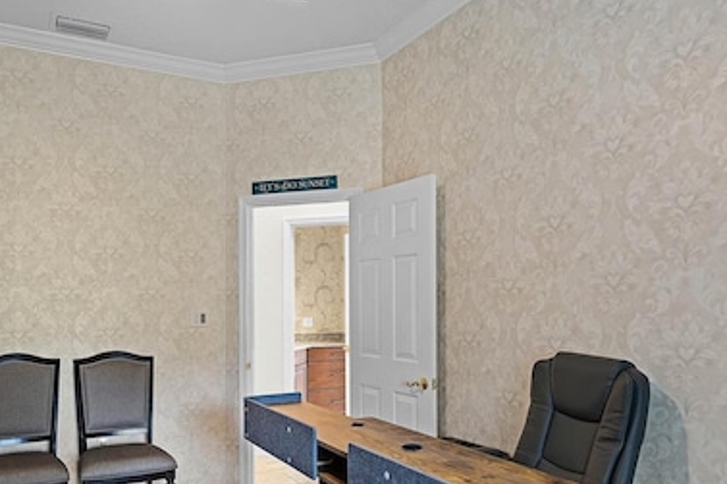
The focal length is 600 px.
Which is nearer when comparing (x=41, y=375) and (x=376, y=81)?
(x=41, y=375)

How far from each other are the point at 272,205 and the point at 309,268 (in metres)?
3.25

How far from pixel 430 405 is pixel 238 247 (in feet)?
5.70

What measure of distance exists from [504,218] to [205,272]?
2068mm

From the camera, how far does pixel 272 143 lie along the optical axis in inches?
163

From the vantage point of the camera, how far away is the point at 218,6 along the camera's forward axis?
3.43 meters

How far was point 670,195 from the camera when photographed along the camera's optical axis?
2.29 m

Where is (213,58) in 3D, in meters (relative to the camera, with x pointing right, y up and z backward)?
(-1.02, 1.21, -4.10)

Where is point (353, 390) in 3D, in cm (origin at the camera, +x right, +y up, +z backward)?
(-7, -95, -378)

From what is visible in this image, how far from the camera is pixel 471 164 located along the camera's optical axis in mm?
3245

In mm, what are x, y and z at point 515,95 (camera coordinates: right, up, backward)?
(690, 664, -2993)

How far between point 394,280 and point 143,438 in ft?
6.23

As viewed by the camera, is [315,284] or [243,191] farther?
[315,284]

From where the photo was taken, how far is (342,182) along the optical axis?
4.02m

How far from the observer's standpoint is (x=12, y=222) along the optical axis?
136 inches

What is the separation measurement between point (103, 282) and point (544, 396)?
2.73m

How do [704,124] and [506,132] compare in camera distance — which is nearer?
[704,124]

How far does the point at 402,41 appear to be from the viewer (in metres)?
3.77

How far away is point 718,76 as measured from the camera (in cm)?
219

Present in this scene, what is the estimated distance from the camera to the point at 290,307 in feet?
18.2

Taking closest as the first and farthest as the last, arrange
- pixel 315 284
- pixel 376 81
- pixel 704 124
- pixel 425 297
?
pixel 704 124 < pixel 425 297 < pixel 376 81 < pixel 315 284

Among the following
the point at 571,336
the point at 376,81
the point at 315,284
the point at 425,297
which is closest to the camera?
the point at 571,336

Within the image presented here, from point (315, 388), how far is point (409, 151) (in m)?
3.50
